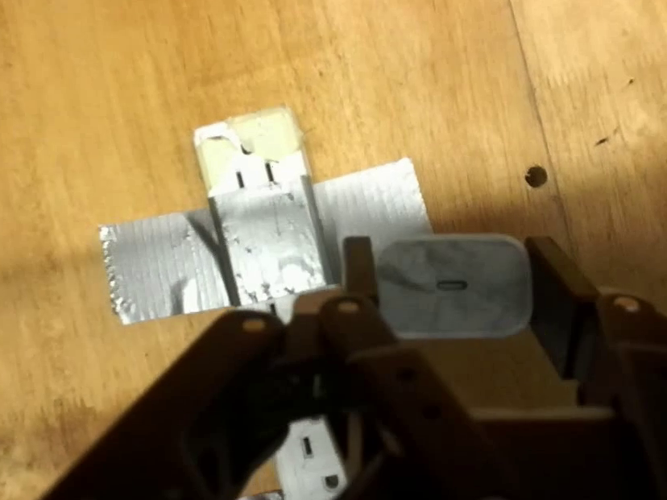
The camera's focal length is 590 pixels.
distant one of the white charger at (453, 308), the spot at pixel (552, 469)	The white charger at (453, 308)
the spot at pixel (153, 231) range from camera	279 mm
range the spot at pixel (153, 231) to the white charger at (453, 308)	167 mm
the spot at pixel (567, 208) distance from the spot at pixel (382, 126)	93 mm
